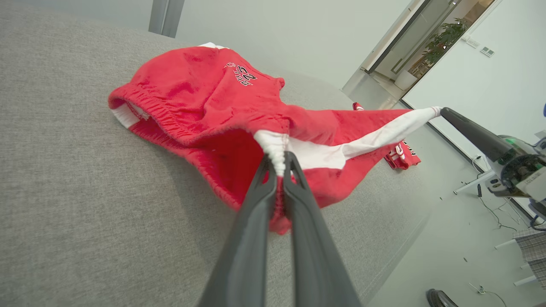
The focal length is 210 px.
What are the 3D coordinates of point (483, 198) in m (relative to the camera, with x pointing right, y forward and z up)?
(1.985, 1.917, -0.498)

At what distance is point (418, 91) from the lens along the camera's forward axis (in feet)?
11.649

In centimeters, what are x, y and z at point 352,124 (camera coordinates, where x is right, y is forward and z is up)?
(9.2, 24.7, 2.6)

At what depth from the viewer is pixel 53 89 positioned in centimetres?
17.2

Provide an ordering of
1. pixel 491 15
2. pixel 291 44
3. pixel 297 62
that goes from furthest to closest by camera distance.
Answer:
pixel 491 15, pixel 297 62, pixel 291 44

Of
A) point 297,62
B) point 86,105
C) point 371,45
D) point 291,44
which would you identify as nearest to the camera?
point 86,105

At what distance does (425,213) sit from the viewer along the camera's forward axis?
1.358 ft

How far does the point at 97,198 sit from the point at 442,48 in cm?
466.6

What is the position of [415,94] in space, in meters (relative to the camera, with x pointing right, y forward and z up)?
(2.419, 3.574, 0.902)

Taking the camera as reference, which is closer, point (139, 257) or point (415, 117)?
point (139, 257)

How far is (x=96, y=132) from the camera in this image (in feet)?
0.544

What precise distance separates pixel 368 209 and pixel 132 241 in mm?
290

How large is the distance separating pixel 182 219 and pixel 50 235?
0.251 ft

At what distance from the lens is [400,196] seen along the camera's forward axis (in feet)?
1.288

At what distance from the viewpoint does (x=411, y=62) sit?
3.738 meters

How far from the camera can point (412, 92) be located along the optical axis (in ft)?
11.667

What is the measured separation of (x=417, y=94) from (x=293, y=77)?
393.9cm

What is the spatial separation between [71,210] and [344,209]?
0.267 metres

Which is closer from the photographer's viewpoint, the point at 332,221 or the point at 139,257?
the point at 139,257

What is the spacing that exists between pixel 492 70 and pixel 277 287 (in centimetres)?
426.7

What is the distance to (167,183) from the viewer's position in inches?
6.68

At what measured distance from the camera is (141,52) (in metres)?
0.275
